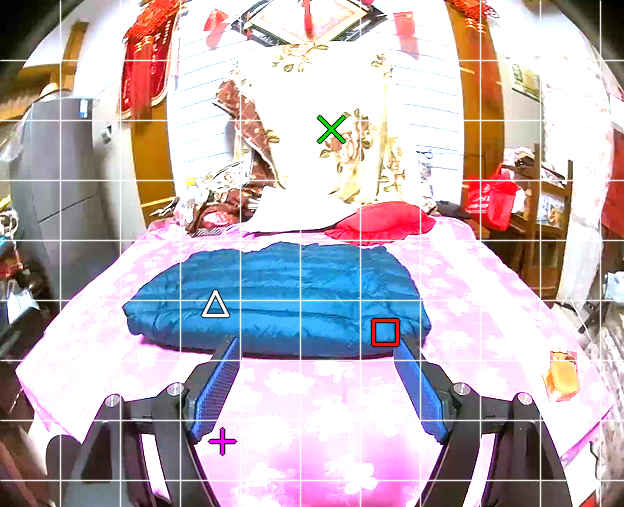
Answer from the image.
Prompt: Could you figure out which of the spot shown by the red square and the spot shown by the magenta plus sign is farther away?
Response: spot shown by the red square

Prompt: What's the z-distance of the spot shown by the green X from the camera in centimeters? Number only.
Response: 100

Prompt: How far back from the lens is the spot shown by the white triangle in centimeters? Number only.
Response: 37

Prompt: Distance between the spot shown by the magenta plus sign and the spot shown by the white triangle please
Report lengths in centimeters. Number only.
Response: 22

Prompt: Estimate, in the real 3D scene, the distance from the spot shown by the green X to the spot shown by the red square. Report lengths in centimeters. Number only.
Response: 104

